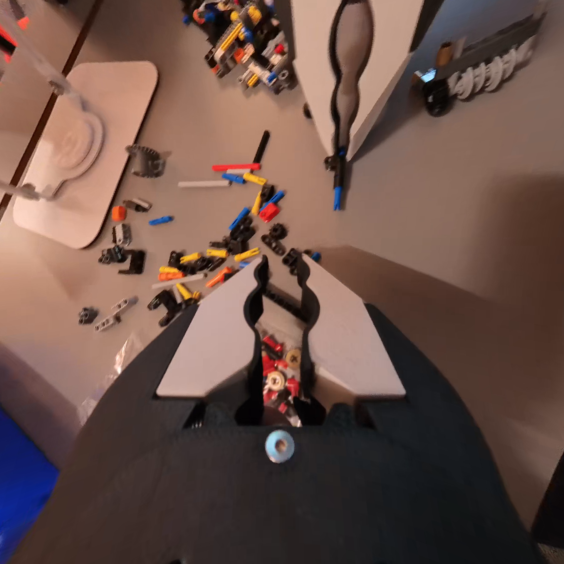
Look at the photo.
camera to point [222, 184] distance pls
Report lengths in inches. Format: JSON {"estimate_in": 8.3}
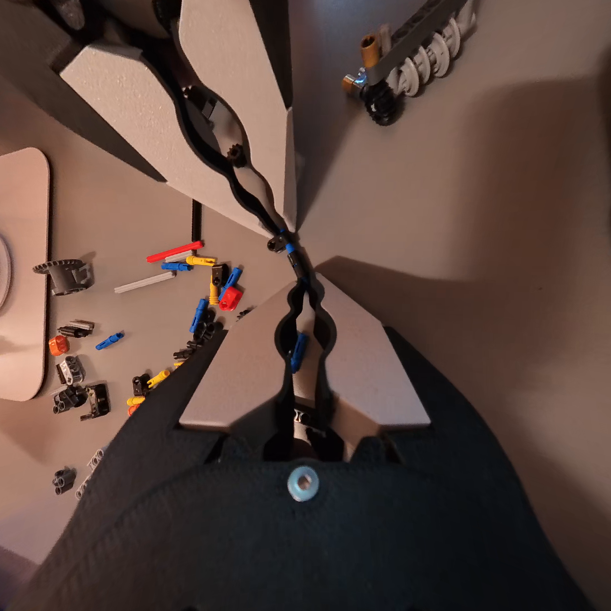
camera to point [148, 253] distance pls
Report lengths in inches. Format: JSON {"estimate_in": 7.6}
